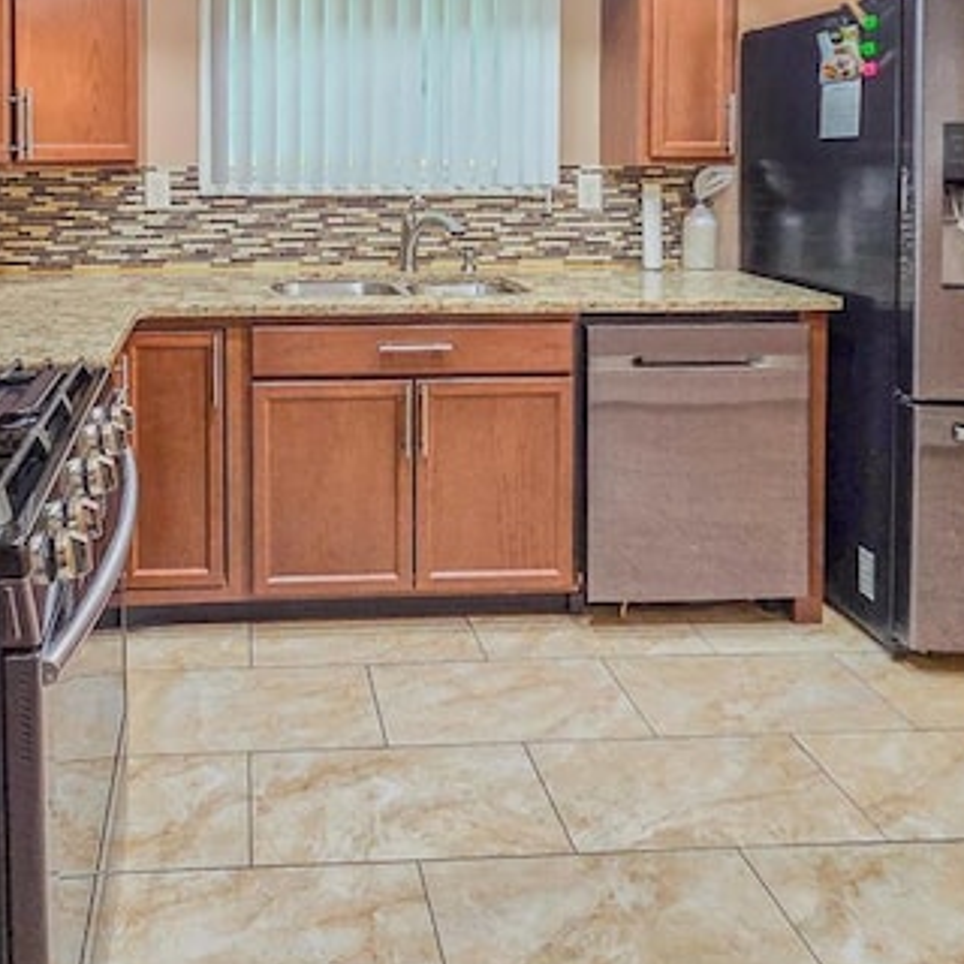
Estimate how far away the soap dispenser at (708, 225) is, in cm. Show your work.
Edges: (718, 164), (695, 271)
True size: about 32.6 cm
Apparent size = sqrt((718 - 695)^2 + (271 - 164)^2) = 109 px
Focal length: about 1480 px
Distance from the camera = focal length * true size / apparent size = 1480 * 32.6 / 109 = 442.6 cm
